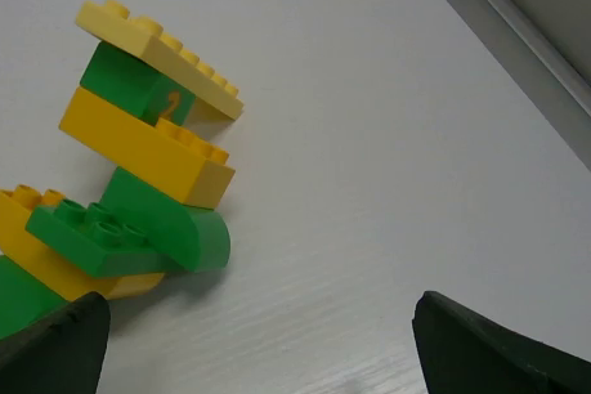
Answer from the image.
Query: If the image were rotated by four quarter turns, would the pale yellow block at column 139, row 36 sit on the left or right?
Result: left
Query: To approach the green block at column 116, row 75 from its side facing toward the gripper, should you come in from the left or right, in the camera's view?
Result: right
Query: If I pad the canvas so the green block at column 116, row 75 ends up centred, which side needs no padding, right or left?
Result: right
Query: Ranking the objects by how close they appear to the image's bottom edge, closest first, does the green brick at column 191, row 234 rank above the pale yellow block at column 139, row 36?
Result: yes
